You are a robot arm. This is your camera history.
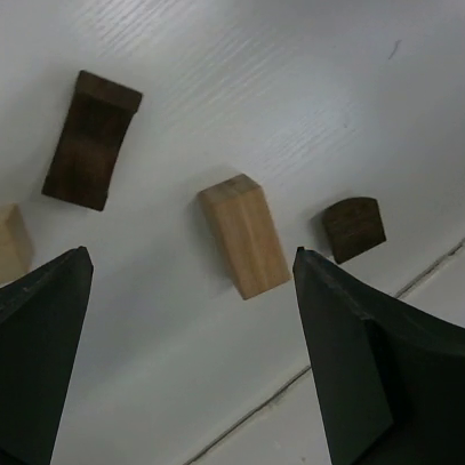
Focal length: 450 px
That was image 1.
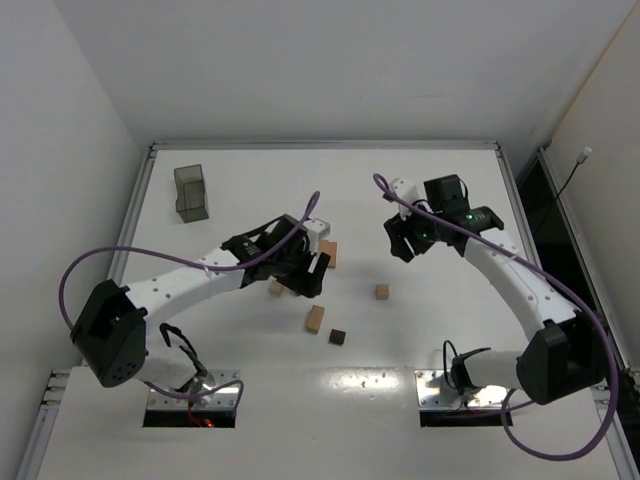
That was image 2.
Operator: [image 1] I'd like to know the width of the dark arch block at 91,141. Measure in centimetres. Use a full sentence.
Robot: The estimated width of the dark arch block at 91,141 is 2.8 cm.
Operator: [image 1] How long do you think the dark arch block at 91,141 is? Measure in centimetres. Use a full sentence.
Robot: End to end, the dark arch block at 91,141 spans about 5.9 cm.
